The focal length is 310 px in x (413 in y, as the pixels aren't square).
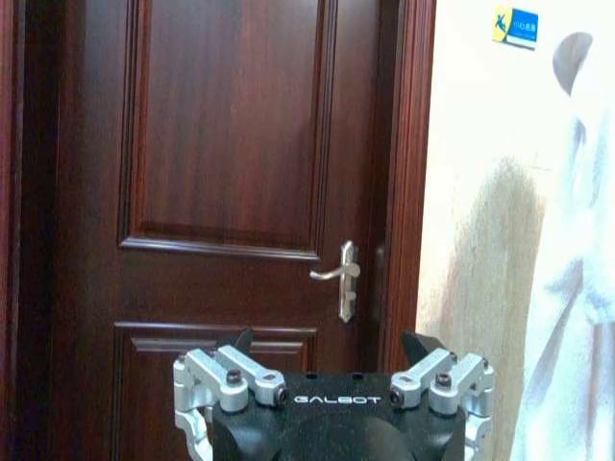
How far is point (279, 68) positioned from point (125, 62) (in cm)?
32.4

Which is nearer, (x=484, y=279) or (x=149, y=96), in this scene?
(x=149, y=96)

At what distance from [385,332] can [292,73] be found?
487mm

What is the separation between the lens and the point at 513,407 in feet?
2.42

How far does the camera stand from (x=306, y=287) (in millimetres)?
740

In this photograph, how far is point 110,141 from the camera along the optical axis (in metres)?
0.65

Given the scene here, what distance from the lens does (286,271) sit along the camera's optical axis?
2.395ft

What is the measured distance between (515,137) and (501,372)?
1.363ft

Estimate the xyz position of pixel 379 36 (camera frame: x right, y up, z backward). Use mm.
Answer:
(161, 360, -751)

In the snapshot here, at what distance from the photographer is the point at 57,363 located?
2.108 feet

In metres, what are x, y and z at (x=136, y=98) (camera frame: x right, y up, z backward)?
(-0.373, 0.217, -0.658)

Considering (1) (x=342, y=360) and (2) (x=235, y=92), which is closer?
(2) (x=235, y=92)

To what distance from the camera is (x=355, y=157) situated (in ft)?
2.48

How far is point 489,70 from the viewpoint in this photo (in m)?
0.71

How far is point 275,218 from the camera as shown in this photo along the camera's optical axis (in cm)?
72.4

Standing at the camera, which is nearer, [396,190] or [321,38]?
[396,190]

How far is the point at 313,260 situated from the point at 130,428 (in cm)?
49.0

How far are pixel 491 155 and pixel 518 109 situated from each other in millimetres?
108

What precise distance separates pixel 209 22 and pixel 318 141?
310 millimetres

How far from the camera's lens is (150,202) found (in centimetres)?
66.9

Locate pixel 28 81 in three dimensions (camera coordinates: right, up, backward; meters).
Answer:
(-0.498, 0.201, -0.543)
